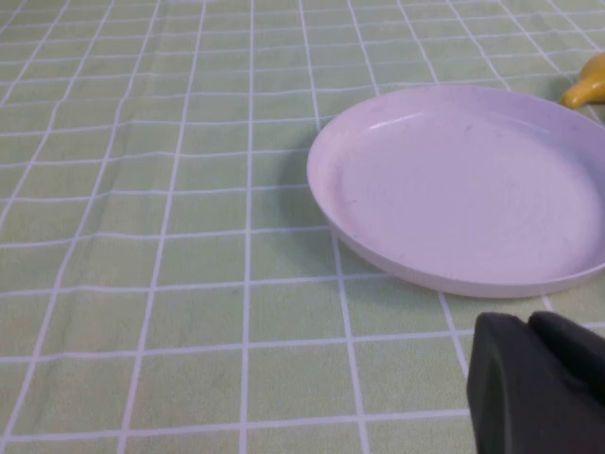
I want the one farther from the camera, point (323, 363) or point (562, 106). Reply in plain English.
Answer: Point (562, 106), I'd say.
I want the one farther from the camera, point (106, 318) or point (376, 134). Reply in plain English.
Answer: Point (376, 134), I'd say.
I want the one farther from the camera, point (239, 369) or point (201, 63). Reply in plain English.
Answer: Point (201, 63), I'd say.
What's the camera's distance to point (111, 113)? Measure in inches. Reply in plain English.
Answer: The depth is 16.4 inches.
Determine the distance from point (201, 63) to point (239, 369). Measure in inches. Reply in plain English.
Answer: Just about 12.0 inches.
